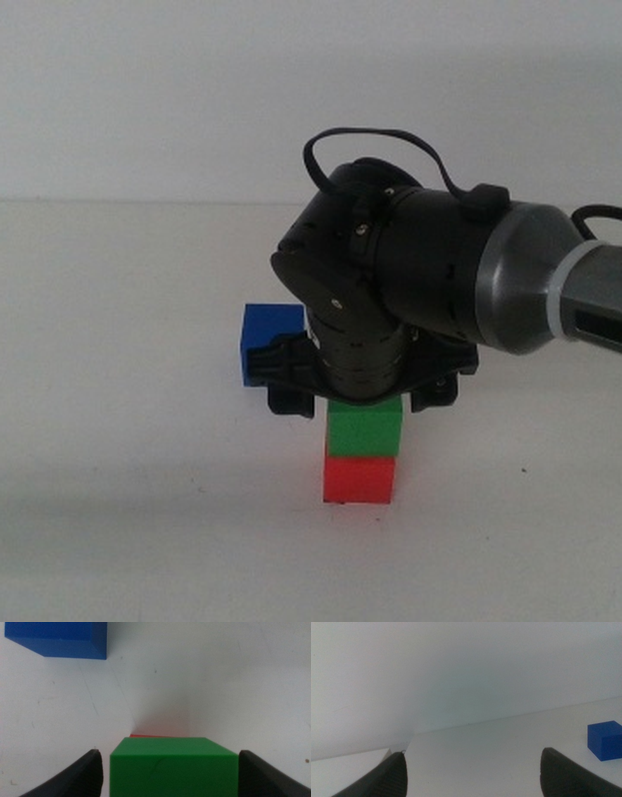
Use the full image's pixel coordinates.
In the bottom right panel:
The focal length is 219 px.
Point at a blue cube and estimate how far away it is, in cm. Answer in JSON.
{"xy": [605, 740], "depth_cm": 38.0}
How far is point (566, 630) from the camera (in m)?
0.562
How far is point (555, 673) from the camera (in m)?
0.601
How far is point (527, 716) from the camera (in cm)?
61.6
